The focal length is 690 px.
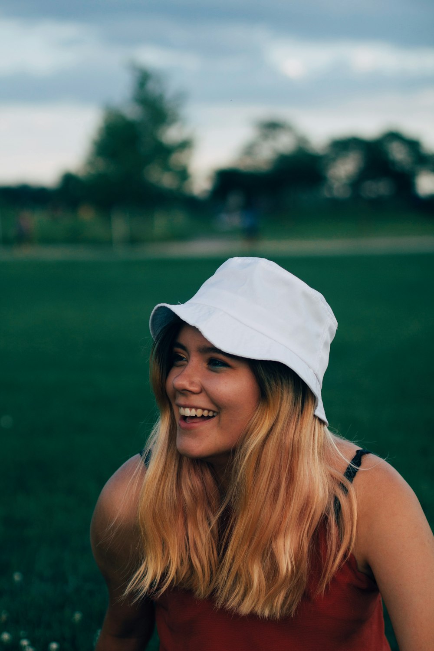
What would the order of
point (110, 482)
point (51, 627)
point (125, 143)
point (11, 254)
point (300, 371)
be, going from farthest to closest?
1. point (125, 143)
2. point (11, 254)
3. point (51, 627)
4. point (110, 482)
5. point (300, 371)

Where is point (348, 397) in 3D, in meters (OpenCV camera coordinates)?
(1.39, 0.76, 7.26)

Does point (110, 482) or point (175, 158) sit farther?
point (175, 158)

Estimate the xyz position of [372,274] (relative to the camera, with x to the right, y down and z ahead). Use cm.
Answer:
(503, -167, 2225)

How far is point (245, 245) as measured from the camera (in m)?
41.5

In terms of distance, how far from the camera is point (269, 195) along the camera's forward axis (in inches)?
3012

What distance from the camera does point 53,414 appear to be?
687cm

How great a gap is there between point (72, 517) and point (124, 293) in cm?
1408

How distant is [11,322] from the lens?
13.8 m

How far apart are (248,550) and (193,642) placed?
13.6 inches

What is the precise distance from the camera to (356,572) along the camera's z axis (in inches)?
77.5

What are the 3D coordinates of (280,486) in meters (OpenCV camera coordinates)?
(0.19, 0.47, 2.02)

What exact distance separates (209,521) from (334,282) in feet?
58.6

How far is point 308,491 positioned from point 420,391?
565 cm

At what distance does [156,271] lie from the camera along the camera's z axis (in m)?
24.8

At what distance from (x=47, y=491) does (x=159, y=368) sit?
2.94m

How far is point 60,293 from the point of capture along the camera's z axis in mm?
18703

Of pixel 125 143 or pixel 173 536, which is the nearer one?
pixel 173 536

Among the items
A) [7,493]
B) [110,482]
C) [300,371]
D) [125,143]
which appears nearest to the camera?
[300,371]

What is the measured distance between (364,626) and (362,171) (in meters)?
77.6

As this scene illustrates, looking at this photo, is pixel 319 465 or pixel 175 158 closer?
pixel 319 465

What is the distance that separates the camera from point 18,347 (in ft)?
35.7

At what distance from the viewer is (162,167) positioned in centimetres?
5853
